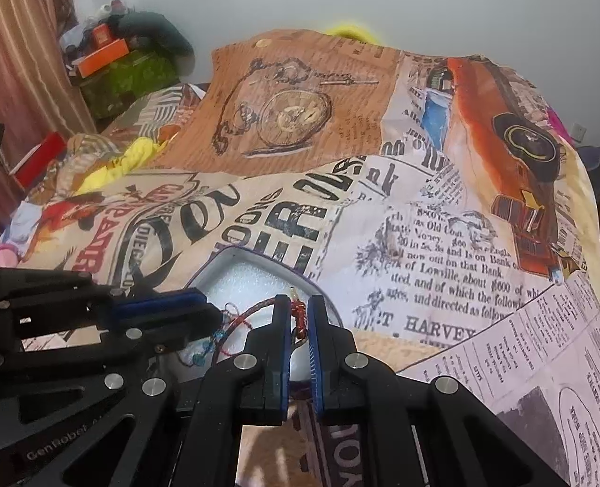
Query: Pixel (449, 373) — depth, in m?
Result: Roughly 0.141 metres
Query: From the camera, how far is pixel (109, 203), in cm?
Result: Roughly 30.1 centimetres
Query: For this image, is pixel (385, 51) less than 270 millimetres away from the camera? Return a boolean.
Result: False
